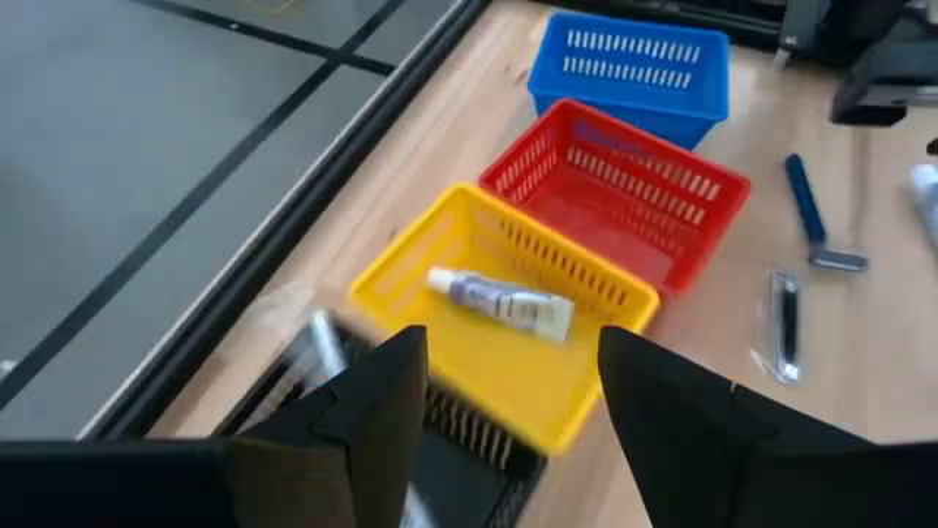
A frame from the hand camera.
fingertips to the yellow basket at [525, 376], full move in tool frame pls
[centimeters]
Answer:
2.3 centimeters right, 11.5 centimeters down, 16.8 centimeters forward.
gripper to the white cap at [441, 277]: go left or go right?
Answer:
Left.
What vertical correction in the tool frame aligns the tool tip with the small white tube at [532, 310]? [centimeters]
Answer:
7.5 centimeters down.
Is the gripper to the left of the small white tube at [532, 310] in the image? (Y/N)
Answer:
Y.
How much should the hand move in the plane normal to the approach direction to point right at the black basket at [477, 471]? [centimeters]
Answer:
0.8 centimeters left, 14.8 centimeters down.
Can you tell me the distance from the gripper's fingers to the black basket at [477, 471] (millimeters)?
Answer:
191 millimeters.
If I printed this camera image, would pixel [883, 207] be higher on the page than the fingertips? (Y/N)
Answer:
Y.
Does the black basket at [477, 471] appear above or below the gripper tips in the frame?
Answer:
Below.
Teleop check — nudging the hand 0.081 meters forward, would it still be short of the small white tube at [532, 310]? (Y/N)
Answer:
Y.
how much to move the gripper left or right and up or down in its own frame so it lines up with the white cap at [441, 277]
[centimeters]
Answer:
3.2 centimeters left, 6.3 centimeters down.
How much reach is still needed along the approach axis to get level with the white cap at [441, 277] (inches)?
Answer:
8.3 inches.
